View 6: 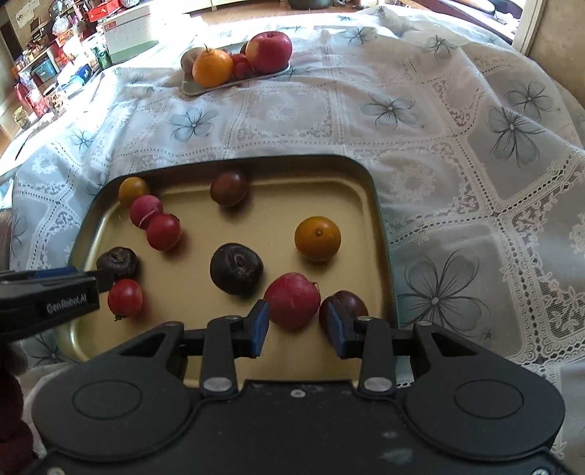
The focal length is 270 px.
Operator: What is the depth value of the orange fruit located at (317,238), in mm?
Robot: 212
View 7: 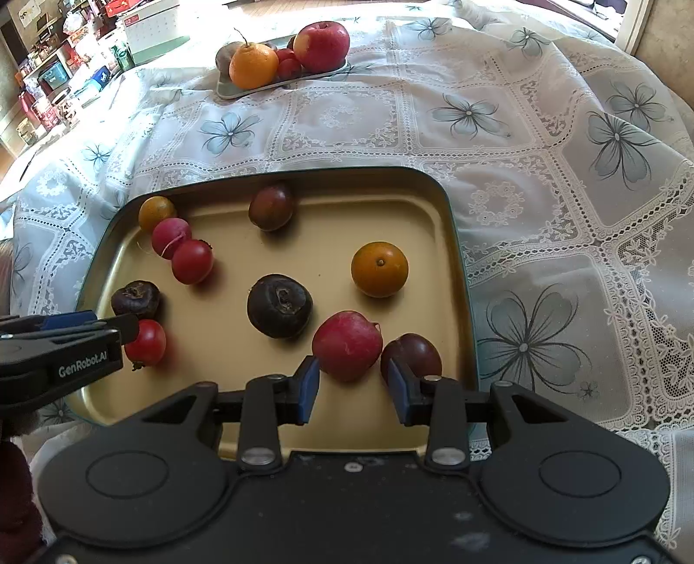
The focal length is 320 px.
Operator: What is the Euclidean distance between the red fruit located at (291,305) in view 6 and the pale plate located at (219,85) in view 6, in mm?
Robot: 388
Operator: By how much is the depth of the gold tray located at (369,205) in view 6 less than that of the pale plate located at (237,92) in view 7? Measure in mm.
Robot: 119
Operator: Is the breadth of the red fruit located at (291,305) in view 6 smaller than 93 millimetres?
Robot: Yes
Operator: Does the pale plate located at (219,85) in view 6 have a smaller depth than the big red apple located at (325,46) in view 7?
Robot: No
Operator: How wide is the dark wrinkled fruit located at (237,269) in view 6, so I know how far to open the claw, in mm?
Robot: 44
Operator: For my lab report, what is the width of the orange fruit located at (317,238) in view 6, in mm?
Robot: 38
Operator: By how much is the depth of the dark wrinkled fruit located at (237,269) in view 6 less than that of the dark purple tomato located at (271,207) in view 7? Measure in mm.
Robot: 34
